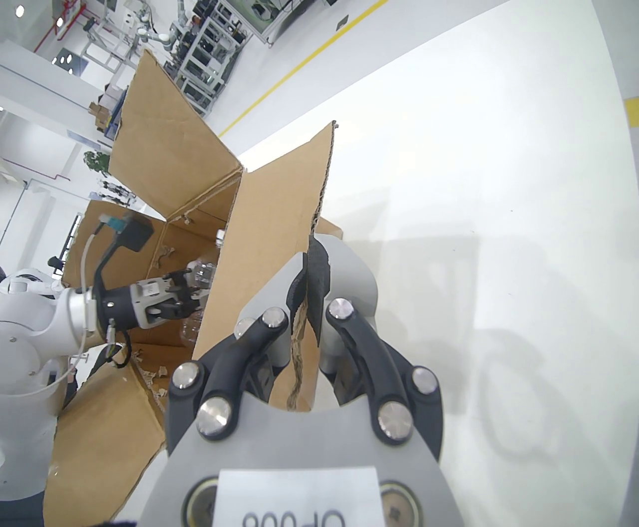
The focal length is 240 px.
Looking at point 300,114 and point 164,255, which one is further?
point 300,114

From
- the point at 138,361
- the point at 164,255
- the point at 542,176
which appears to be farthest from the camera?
the point at 164,255

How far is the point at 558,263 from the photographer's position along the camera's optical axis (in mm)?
163

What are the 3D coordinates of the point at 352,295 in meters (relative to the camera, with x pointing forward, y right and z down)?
(0.094, 0.017, 0.015)

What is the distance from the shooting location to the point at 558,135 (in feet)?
0.592

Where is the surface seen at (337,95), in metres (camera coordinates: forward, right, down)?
(0.447, 0.056, -0.312)

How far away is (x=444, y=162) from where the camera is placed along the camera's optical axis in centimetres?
25.3

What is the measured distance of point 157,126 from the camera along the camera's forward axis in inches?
9.99

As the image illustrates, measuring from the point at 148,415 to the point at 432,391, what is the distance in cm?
29.3

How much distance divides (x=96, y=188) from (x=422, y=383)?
24.348 ft

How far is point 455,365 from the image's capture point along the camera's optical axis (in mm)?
194

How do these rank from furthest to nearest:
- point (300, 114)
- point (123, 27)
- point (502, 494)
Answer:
point (123, 27) → point (300, 114) → point (502, 494)

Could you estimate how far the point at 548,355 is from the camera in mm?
153

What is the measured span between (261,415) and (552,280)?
220 mm

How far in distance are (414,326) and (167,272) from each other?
15.99 inches

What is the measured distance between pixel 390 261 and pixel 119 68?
7.138 metres

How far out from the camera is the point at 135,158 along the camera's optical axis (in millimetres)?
310

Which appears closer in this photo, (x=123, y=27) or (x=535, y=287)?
(x=535, y=287)

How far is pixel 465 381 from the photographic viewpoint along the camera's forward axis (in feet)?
0.610

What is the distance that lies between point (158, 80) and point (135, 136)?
0.096 m

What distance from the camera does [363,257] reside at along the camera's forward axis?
0.296 meters

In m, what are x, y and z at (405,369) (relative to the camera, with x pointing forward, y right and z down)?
(0.072, 0.030, 0.034)
